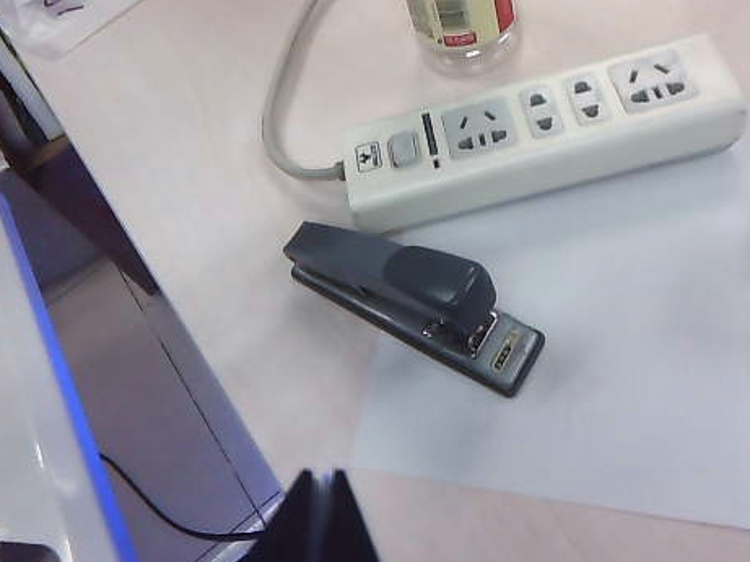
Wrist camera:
Question: A tight bounding box around the power strip must grow to also include the button near (404,152). Which side edge has to be pushed outward, the right or left one?
Answer: left

Question: To spot the power strip near the beginning of an edge-to-edge sweep of the photo, should the sweep begin at the left or right edge?
Answer: right

